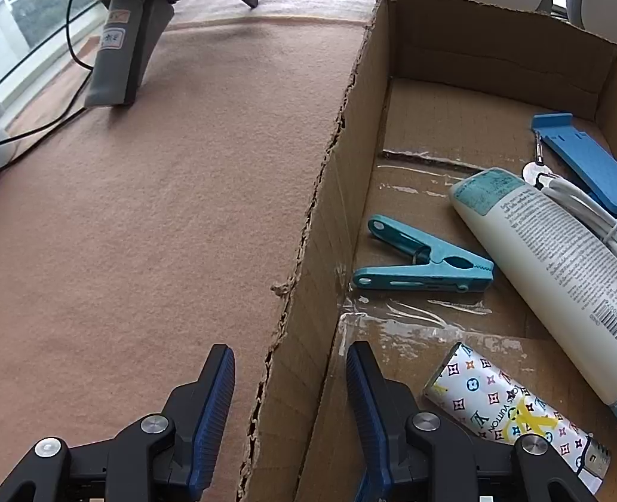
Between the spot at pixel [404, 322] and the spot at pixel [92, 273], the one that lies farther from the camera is the spot at pixel [92, 273].
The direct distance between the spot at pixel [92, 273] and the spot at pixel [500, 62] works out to 270 millimeters.
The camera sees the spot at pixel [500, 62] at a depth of 187 millimeters.
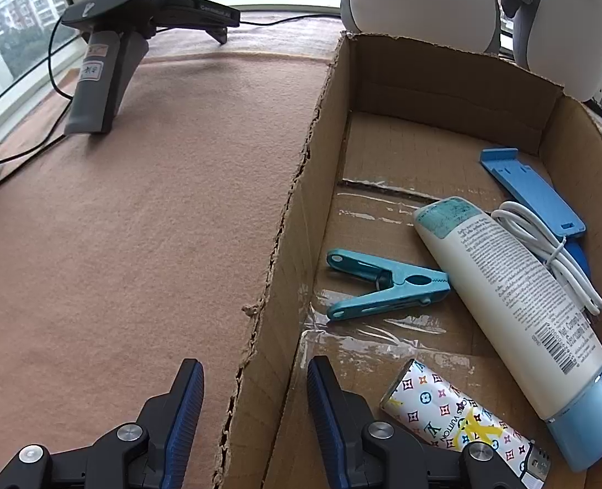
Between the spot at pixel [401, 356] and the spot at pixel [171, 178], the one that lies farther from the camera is the spot at pixel [171, 178].
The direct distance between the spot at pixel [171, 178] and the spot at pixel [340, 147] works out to 110 millimeters.
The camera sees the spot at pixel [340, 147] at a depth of 209 millimeters.
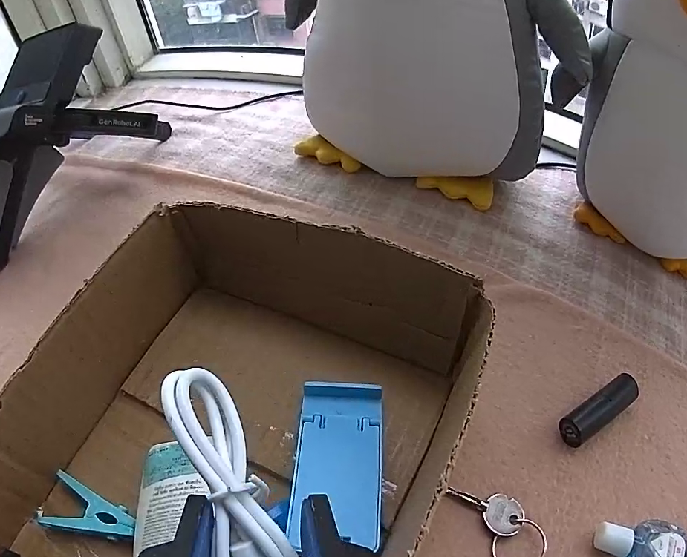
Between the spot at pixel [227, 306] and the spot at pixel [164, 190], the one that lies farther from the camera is the spot at pixel [164, 190].
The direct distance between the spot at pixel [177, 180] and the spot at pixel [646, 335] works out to 341 millimeters.
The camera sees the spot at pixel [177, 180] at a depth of 337 millimeters.
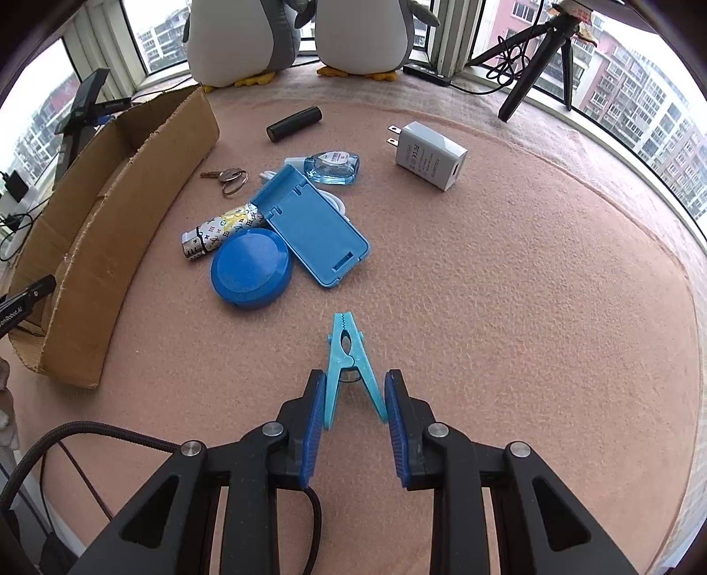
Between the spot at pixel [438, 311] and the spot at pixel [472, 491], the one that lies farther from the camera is the spot at pixel [438, 311].
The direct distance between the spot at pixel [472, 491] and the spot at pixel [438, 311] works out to 109 millimeters.
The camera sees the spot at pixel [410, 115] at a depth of 219 millimeters.
